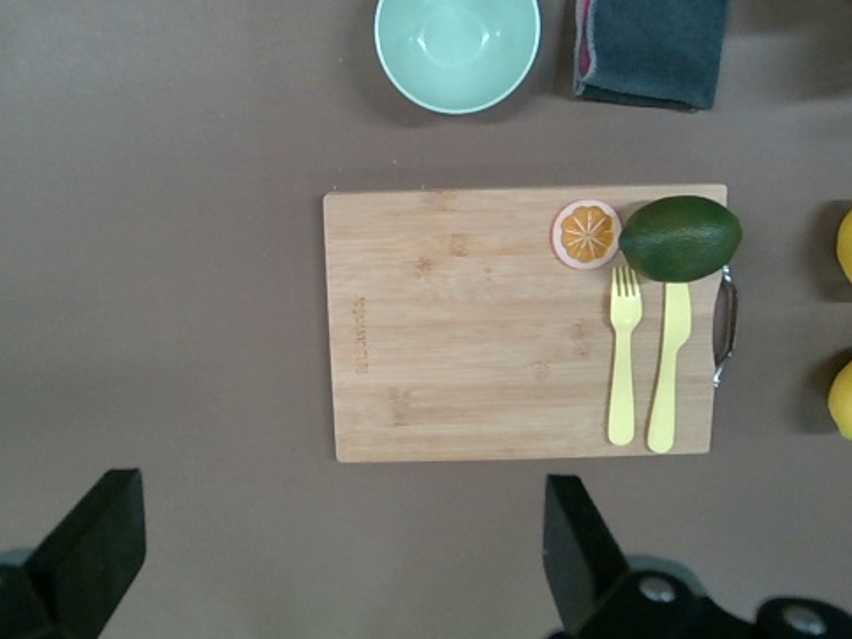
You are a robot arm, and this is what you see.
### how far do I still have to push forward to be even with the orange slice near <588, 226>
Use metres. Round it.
0.39m.

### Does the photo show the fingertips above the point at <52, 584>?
Yes.

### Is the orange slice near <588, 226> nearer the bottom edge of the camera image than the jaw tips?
No.

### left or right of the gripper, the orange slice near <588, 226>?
Right.

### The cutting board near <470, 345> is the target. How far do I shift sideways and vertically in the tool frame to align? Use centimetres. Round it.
Right: 8cm and down: 8cm.

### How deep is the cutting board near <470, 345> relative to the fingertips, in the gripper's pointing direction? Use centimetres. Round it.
41cm.

